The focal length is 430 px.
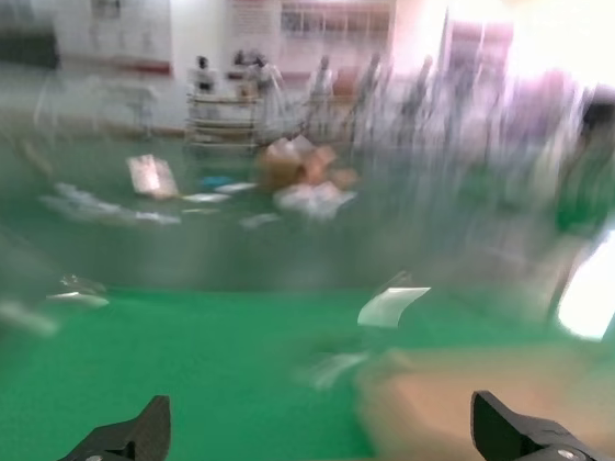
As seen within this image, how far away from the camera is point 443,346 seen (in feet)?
2.189

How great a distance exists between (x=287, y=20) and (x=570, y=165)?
6.710ft

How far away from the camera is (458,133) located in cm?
285.8

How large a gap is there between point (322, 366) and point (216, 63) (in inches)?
106.04

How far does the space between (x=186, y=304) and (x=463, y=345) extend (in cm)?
45.7

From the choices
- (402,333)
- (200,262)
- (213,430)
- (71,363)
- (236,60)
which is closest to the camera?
(213,430)

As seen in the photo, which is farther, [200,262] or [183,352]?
[200,262]

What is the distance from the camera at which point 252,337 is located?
0.653 m

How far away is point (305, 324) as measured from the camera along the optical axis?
2.306 ft

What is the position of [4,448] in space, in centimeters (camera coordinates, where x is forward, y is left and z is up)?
(43.3, 30.8, -22.1)

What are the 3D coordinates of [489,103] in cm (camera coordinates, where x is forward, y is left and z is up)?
(278.0, -118.4, 82.4)

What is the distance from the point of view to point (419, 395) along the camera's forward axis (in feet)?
1.759

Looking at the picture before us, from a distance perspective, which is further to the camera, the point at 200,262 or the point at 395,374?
the point at 200,262

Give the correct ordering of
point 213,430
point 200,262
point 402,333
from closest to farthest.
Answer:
point 213,430
point 402,333
point 200,262

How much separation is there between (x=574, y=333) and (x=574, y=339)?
0.081 ft

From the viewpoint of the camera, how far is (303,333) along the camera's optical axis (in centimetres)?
67.6

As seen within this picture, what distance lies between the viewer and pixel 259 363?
593 millimetres

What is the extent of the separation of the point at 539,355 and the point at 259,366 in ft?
1.394

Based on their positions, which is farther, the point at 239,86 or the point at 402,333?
the point at 239,86

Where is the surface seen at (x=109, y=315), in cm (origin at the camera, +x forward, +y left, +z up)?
(68.1, 31.6, -13.5)

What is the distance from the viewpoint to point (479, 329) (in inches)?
28.46

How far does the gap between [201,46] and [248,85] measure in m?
0.391

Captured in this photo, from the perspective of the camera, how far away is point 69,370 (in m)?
0.551
